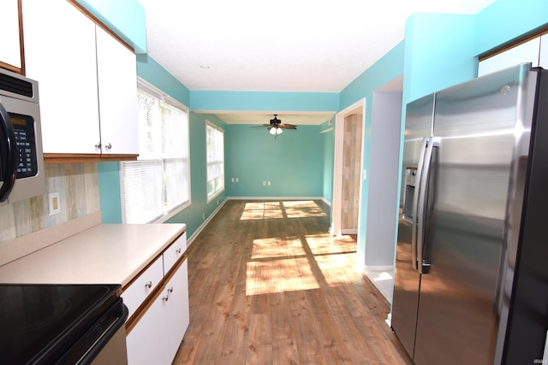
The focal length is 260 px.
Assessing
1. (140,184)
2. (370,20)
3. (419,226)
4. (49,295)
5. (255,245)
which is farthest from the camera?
(255,245)

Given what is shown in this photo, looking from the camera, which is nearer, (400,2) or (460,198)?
(460,198)

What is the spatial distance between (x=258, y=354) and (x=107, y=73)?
6.83 feet

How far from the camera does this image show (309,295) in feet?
8.83

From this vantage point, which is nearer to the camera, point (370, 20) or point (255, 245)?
point (370, 20)

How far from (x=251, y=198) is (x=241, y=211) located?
177 centimetres

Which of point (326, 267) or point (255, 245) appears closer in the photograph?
point (326, 267)

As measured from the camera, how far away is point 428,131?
1.56 metres

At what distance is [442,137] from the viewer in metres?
1.43

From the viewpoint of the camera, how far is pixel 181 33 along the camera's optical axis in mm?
2221

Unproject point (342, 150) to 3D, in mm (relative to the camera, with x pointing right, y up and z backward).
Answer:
(1198, 566, -4555)

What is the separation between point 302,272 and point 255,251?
919 millimetres

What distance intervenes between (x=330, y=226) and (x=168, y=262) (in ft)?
12.1

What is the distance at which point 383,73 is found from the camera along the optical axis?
267cm

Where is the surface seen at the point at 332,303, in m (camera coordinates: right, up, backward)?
(0.57, -1.18, -2.55)

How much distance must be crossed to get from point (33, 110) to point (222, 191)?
252 inches

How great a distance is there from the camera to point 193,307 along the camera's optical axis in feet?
8.02

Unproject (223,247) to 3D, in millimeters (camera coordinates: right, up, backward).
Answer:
(-774, -1005, -4047)

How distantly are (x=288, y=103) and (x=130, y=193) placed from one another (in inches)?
108

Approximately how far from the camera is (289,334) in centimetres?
211

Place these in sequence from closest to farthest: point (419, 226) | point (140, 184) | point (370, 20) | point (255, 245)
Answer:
point (419, 226), point (370, 20), point (140, 184), point (255, 245)

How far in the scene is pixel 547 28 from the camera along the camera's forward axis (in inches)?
57.0

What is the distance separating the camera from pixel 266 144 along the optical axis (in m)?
8.23
